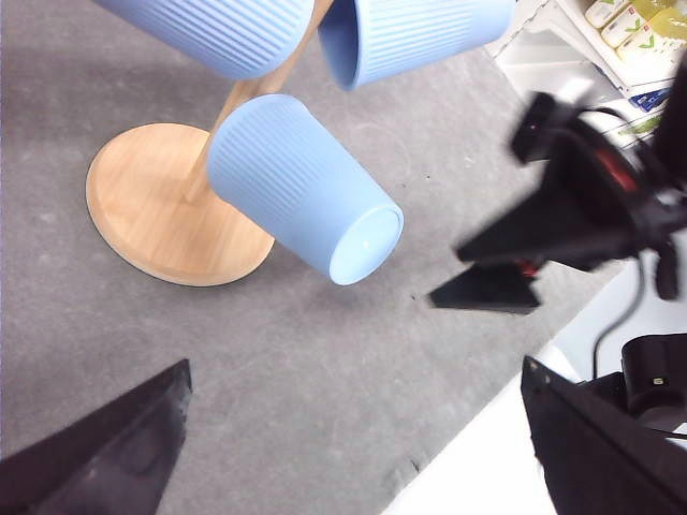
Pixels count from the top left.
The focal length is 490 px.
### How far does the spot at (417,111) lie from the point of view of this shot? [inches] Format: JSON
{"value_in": 26.6}

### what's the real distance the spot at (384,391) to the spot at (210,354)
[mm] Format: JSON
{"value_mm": 155}

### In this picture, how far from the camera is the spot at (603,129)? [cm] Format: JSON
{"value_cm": 27.6}

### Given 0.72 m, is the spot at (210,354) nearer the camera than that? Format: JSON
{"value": true}

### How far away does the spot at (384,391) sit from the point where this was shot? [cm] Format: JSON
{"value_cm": 42.7}

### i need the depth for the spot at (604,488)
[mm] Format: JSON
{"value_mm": 90}

